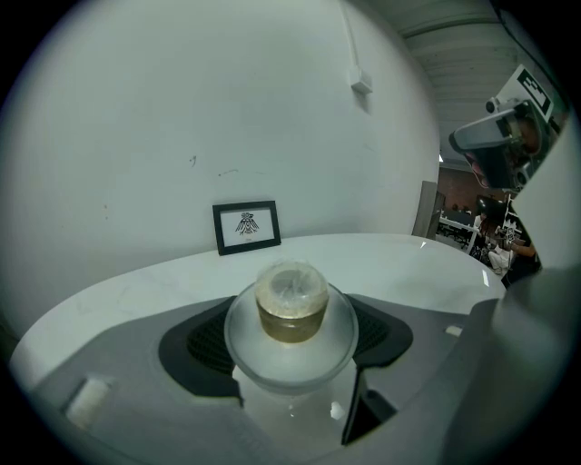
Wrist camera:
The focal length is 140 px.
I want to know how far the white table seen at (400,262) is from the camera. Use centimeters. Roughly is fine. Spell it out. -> twenty-nine centimetres
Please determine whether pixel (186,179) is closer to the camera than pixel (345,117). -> yes
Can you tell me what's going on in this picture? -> A wrist or gripper camera looks over a white table toward a small black-framed picture by a white wall, with a round translucent piece in the foreground and a busy room off to the right.
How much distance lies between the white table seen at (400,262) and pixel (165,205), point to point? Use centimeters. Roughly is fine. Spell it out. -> fifty-eight centimetres
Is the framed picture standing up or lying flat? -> Standing up, leaning slightly back
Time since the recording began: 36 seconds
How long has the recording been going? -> It has been going for 36 seconds.
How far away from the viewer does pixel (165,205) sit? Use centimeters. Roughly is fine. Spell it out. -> twenty-four centimetres
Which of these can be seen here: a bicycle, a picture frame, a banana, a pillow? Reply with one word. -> Frame
